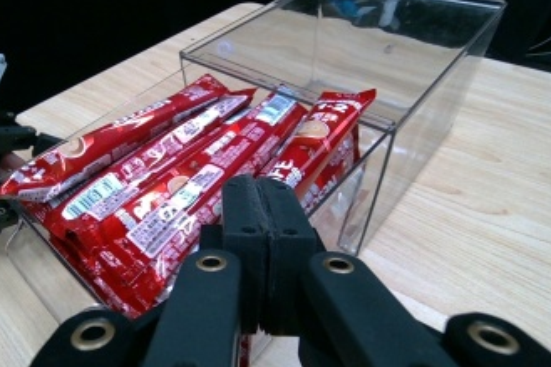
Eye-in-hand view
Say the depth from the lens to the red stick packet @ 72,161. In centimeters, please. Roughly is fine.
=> about 19 cm
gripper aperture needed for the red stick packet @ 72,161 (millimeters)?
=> about 18 mm
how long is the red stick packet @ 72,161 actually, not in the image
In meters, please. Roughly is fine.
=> about 0.14 m
